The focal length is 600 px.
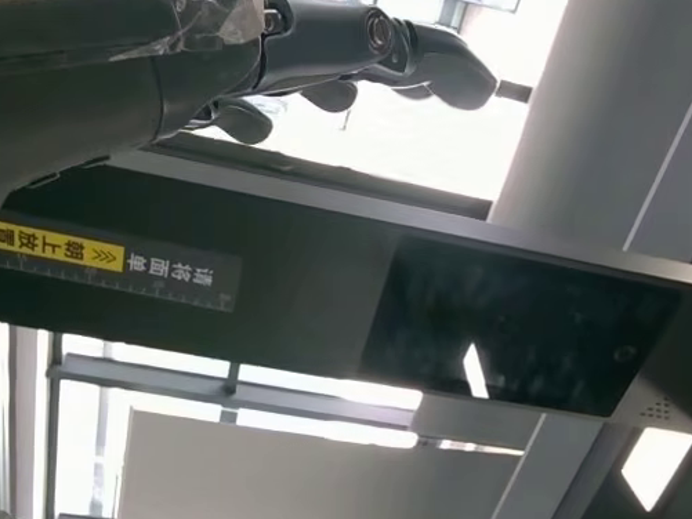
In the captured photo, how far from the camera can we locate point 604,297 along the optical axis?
415 millimetres

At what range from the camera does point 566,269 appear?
405 mm

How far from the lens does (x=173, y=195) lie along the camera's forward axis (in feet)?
1.216

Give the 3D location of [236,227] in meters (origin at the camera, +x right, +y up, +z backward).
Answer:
(-0.071, 0.021, -0.382)

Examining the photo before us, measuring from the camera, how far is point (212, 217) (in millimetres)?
379

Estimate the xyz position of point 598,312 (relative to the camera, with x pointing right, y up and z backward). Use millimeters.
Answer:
(177, -37, -420)

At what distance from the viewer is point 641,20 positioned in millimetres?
1669

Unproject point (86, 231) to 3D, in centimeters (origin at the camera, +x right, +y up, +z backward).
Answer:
(-16.8, 1.8, -37.9)

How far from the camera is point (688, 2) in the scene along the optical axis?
1.645 meters

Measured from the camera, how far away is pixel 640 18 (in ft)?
5.474

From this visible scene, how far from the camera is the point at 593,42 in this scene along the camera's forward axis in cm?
169.8

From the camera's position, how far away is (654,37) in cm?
168.5
